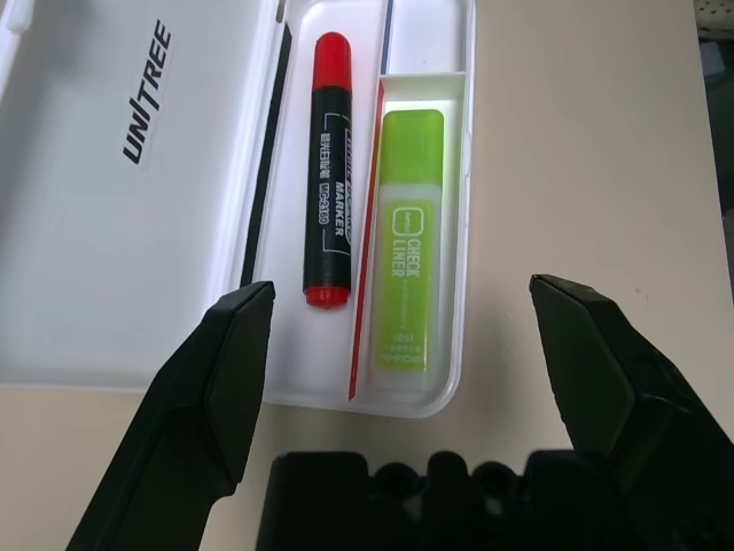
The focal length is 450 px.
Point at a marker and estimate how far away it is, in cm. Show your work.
Position in the image: (327, 258)
Edges: (309, 170), (351, 170)
Size in the image = 351 - 309 = 42 px
Real size ≈ 1.7 cm
Distance = focal length × real size / size in the image = 450 × 1.7 / 42 = 18.2 cm
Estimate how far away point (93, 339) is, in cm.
13.1
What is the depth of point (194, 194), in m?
0.17
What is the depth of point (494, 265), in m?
0.17
